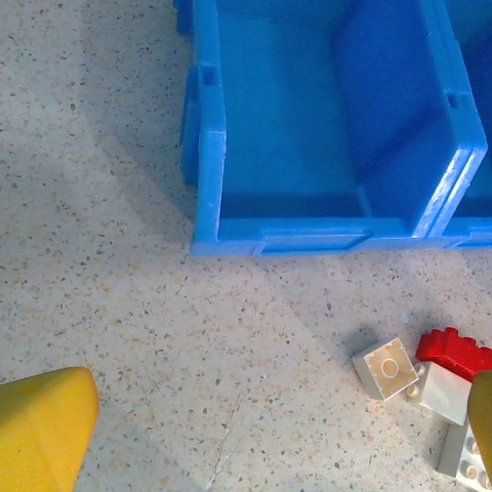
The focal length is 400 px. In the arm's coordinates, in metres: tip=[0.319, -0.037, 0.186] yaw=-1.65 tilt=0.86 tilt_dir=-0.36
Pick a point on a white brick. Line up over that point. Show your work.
White brick: at (388, 367)
Where the gripper would land: (196, 389)
Offset right in the picture ≈ 0.126 m
Offset up in the picture ≈ 0.015 m
Picture right, in the arm's axes = (cos(yaw), sin(yaw)) = (cos(-1.65), sin(-1.65)) = (-0.079, -0.997)
Picture up, in the arm's axes = (-sin(yaw), cos(yaw)) = (0.997, -0.079)
Move = offset right * picture right + offset up * picture up = 0.126 * (-0.079, -0.997) + 0.015 * (0.997, -0.079) = (0.005, -0.127) m
Goal = tip + move = (0.319, -0.037) + (0.005, -0.127) = (0.324, -0.164) m
Length of the move = sqrt(0.005^2 + (-0.127)^2) = 0.127 m
Lined up before moving (within 0.02 m)? 0.127 >= 0.02, so no
